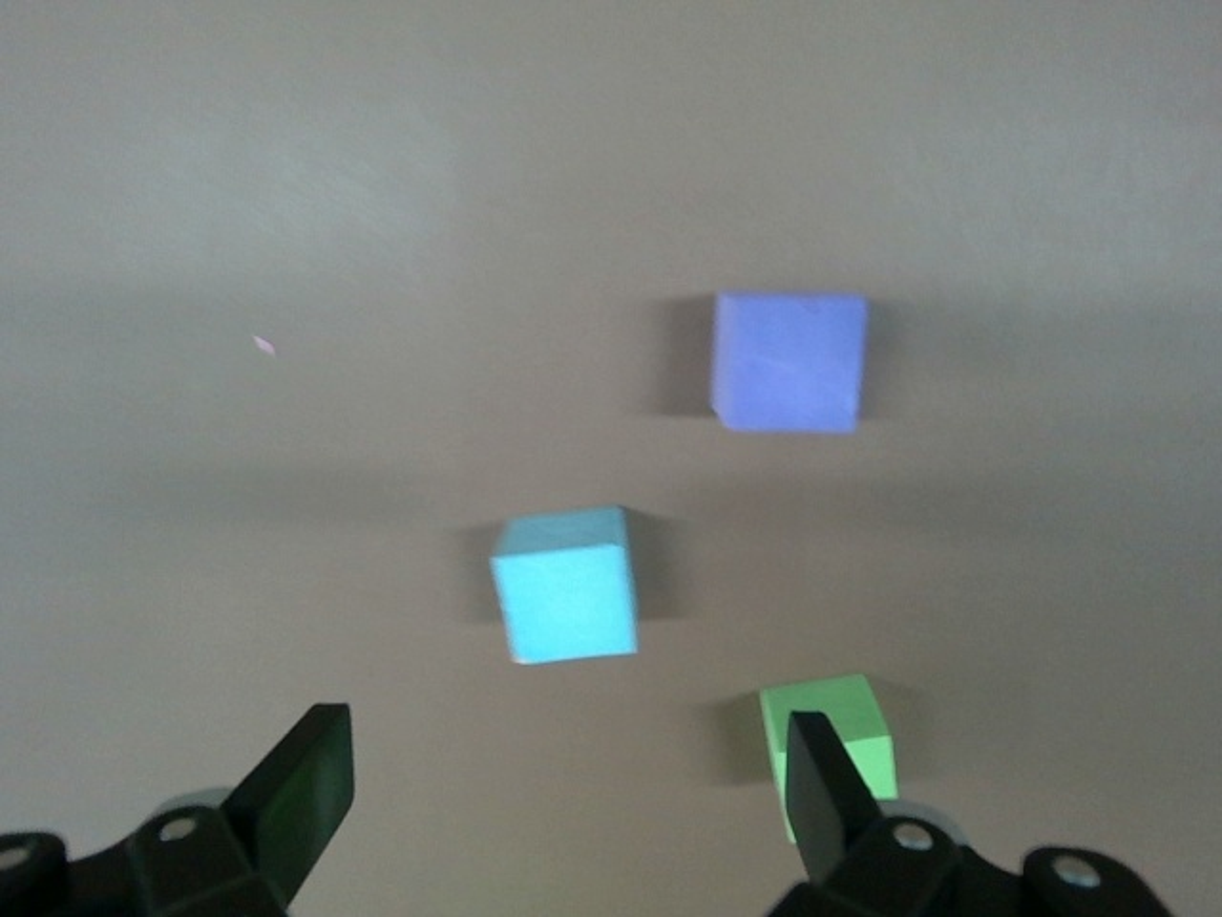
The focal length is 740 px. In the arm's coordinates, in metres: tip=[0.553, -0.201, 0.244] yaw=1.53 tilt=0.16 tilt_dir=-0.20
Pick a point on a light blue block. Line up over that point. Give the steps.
Light blue block: pixel (568, 587)
Going straight down, the gripper lands at: (609, 467)
Error right in the image ≈ -0.019 m
Error up in the image ≈ -0.046 m
Image right, in the arm's axes = (cos(yaw), sin(yaw)) = (cos(1.53), sin(1.53)) = (0.041, 0.999)
Image up, in the arm's axes = (-sin(yaw), cos(yaw)) = (-0.999, 0.041)
Move = error right · image right + error up · image up = -0.019 · (0.041, 0.999) + (-0.046) · (-0.999, 0.041) = (0.045, -0.021) m
Goal = tip + move = (0.553, -0.201) + (0.045, -0.021) = (0.598, -0.222) m
Length of the move = √(0.045² + (-0.021)²) = 0.050 m
Lined up already (within 0.02 m)? 0.050 ≥ 0.02, so no
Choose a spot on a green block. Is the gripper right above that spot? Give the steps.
Green block: pixel (854, 707)
Going straight down, the gripper lands at: (609, 467)
Error right in the image ≈ 0.136 m
Error up in the image ≈ -0.134 m
Image right, in the arm's axes = (cos(yaw), sin(yaw)) = (cos(1.53), sin(1.53)) = (0.041, 0.999)
Image up, in the arm's axes = (-sin(yaw), cos(yaw)) = (-0.999, 0.041)
Move = error right · image right + error up · image up = 0.136 · (0.041, 0.999) + (-0.134) · (-0.999, 0.041) = (0.139, 0.130) m
Goal = tip + move = (0.553, -0.201) + (0.139, 0.130) = (0.692, -0.071) m
Length of the move = √(0.139² + 0.130²) = 0.190 m
Lined up (within 0.02 m)? 0.190 ≥ 0.02, so no
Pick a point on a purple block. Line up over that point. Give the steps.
Purple block: pixel (791, 360)
Going straight down, the gripper lands at: (609, 467)
Error right in the image ≈ 0.084 m
Error up in the image ≈ 0.064 m
Image right, in the arm's axes = (cos(yaw), sin(yaw)) = (cos(1.53), sin(1.53)) = (0.041, 0.999)
Image up, in the arm's axes = (-sin(yaw), cos(yaw)) = (-0.999, 0.041)
Move = error right · image right + error up · image up = 0.084 · (0.041, 0.999) + 0.064 · (-0.999, 0.041) = (-0.060, 0.087) m
Goal = tip + move = (0.553, -0.201) + (-0.060, 0.087) = (0.493, -0.114) m
Length of the move = √((-0.060)² + 0.087²) = 0.106 m
Lined up already (within 0.02 m)? 0.106 ≥ 0.02, so no
